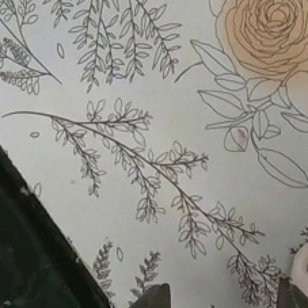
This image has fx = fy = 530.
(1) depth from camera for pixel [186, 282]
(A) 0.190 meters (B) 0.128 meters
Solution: A
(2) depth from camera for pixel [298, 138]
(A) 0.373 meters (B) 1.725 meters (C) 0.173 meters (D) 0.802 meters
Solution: C
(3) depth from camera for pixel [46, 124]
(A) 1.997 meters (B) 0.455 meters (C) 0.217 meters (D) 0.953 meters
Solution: C
